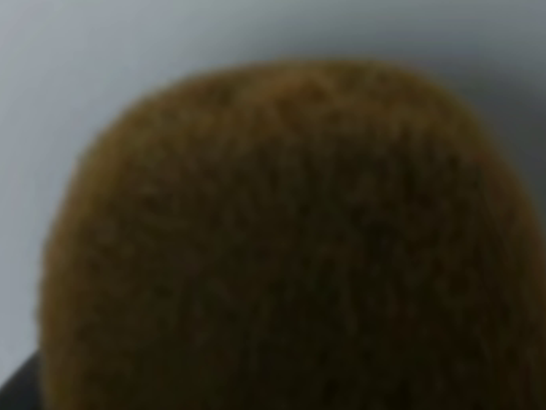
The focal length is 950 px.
### Find the distance between the point at (310, 3) and the camera.
The depth is 11.7cm.

### Where along the depth axis is the point at (127, 85), counting from the camera?
12.3cm or so.

### So how far is the point at (527, 38) from the point at (135, 62)?
Just about 4.9cm.

### How far from the camera would you say the point at (135, 62) is?
That's 12.2cm.

